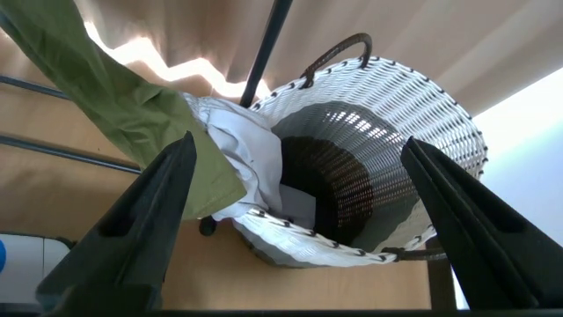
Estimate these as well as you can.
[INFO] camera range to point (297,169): 86.2 centimetres.
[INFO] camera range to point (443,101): 56.6 centimetres.
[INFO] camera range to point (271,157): 38.6 centimetres.
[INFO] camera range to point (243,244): 75.8 centimetres.
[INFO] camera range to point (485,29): 64.5 centimetres.
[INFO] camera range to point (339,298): 79.3 centimetres.
